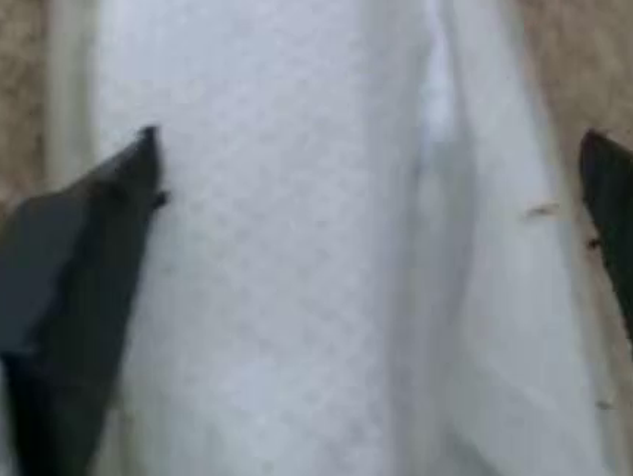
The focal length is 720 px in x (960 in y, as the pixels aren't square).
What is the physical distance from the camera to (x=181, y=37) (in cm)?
15.1

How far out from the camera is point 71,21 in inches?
5.87

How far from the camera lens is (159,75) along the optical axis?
0.488 ft

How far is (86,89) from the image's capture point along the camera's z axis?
0.486ft

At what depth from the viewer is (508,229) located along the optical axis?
0.160 meters
